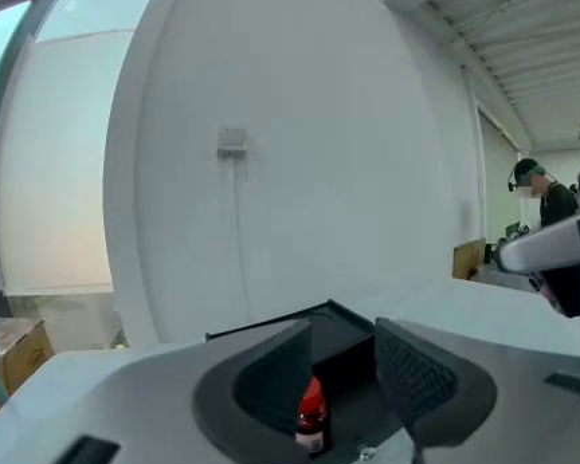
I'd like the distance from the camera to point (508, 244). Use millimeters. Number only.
92
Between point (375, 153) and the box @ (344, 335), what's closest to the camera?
box @ (344, 335)
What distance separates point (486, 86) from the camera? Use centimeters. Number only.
134.9
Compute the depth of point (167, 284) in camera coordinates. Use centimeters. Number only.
55.3
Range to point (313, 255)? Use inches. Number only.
28.1
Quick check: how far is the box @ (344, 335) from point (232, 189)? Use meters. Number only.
0.496
